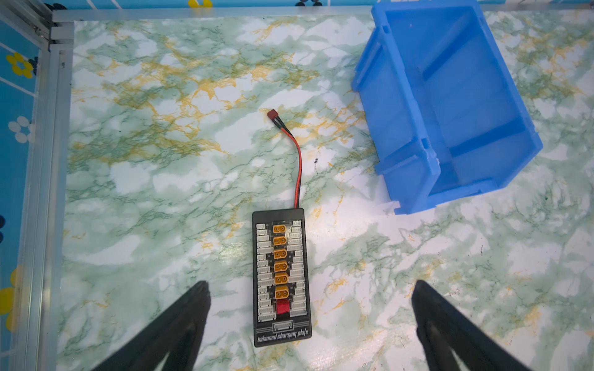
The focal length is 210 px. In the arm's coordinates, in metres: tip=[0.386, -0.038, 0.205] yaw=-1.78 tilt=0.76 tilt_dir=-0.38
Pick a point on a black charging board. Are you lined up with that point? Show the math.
Black charging board: at (281, 279)
Spot straight below the gripper: (283, 258)
Offset right in the picture ≈ -0.001 m
Offset up in the picture ≈ -0.023 m
Picture right, in the arm's axes = (cos(yaw), sin(yaw)) = (cos(-1.78), sin(-1.78)) = (-0.208, -0.978)
Picture up, in the arm's axes = (-sin(yaw), cos(yaw)) = (0.978, -0.208)
Move = offset right × picture right + offset up × picture up = -0.001 × (-0.208, -0.978) + (-0.023) × (0.978, -0.208) = (-0.022, 0.006) m
Goal = tip + move = (0.386, -0.038) + (-0.022, 0.006) = (0.364, -0.032) m
Distance to move = √((-0.022)² + 0.006²) = 0.023 m
Lined up (within 0.02 m)? 0.023 ≥ 0.02, so no
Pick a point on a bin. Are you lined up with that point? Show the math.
Bin: at (398, 112)
Spot straight below the gripper: (283, 258)
Offset right in the picture ≈ 0.131 m
Offset up in the picture ≈ 0.161 m
Picture right, in the arm's axes = (cos(yaw), sin(yaw)) = (cos(-1.78), sin(-1.78)) = (-0.208, -0.978)
Picture up, in the arm's axes = (-sin(yaw), cos(yaw)) = (0.978, -0.208)
Move = offset right × picture right + offset up × picture up = 0.131 × (-0.208, -0.978) + 0.161 × (0.978, -0.208) = (0.130, -0.162) m
Goal = tip + move = (0.386, -0.038) + (0.130, -0.162) = (0.516, -0.200) m
Distance to move = √(0.130² + (-0.162)²) = 0.208 m
Lined up (within 0.02 m)? 0.208 ≥ 0.02, so no
